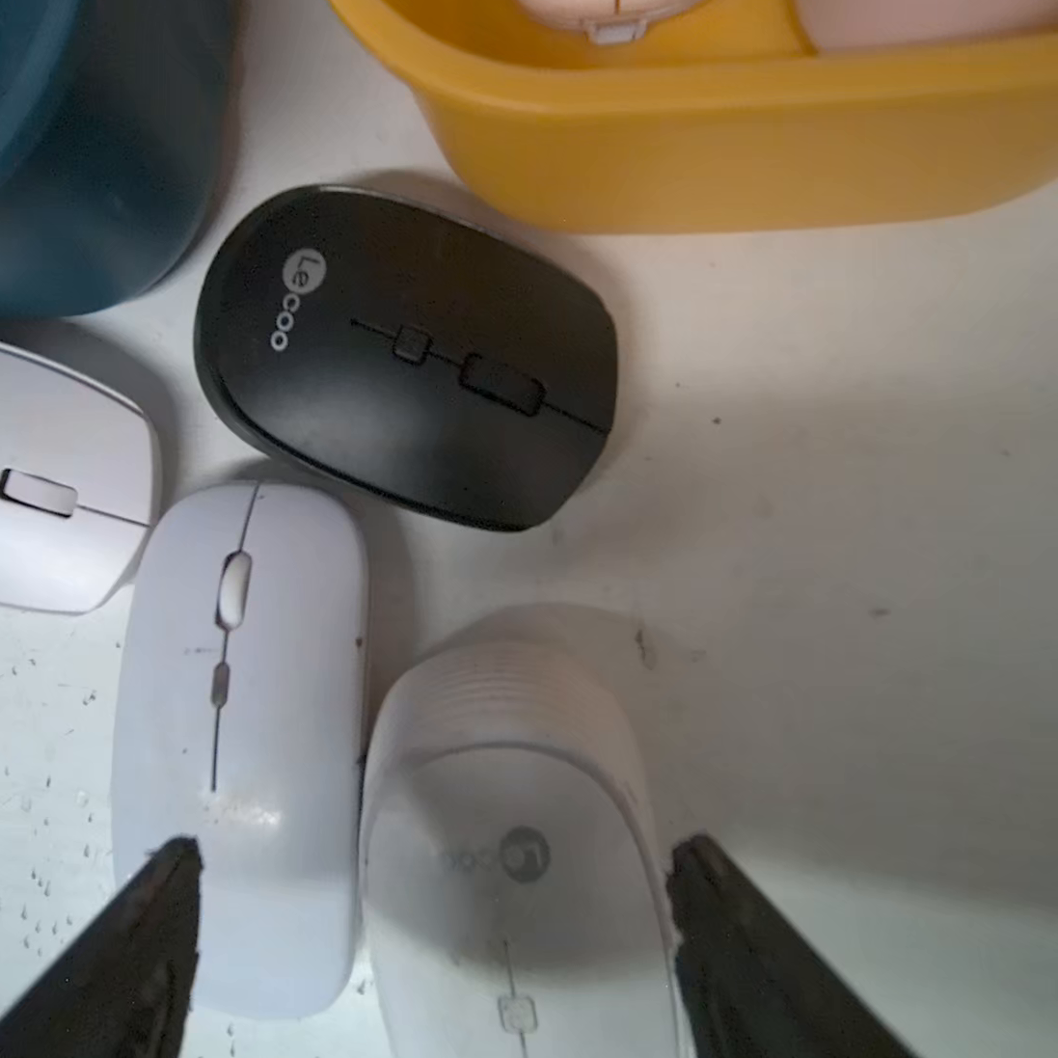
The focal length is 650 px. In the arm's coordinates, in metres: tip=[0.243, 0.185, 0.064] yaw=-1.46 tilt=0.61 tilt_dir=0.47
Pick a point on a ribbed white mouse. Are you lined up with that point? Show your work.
Ribbed white mouse: pixel (509, 832)
Spot straight below the gripper: (472, 814)
Offset right in the picture ≈ 0.007 m
Offset up in the picture ≈ -0.003 m
Picture right, in the arm's axes = (cos(yaw), sin(yaw)) = (cos(-1.46), sin(-1.46)) = (0.111, -0.994)
Picture up, in the arm's axes = (-sin(yaw), cos(yaw)) = (0.994, 0.111)
Move = offset right × picture right + offset up × picture up = 0.007 × (0.111, -0.994) + (-0.003) × (0.994, 0.111) = (-0.002, -0.007) m
New position = tip + move = (0.243, 0.185) + (-0.002, -0.007) = (0.241, 0.178) m
Length of the move = √((-0.002)² + (-0.007)²) = 0.007 m
Lined up (within 0.02 m)? 0.007 < 0.02, so yes
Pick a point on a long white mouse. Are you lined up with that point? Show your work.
Long white mouse: pixel (238, 713)
Spot straight below the gripper: (472, 814)
Offset right in the picture ≈ -0.050 m
Offset up in the picture ≈ 0.014 m
Picture right, in the arm's axes = (cos(yaw), sin(yaw)) = (cos(-1.46), sin(-1.46)) = (0.111, -0.994)
Picture up, in the arm's axes = (-sin(yaw), cos(yaw)) = (0.994, 0.111)
Move = offset right × picture right + offset up × picture up = -0.050 × (0.111, -0.994) + 0.014 × (0.994, 0.111) = (0.008, 0.051) m
New position = tip + move = (0.243, 0.185) + (0.008, 0.051) = (0.251, 0.236) m
Length of the move = √(0.008² + 0.051²) = 0.052 m
Lined up (within 0.02 m)? 0.052 ≥ 0.02, so no
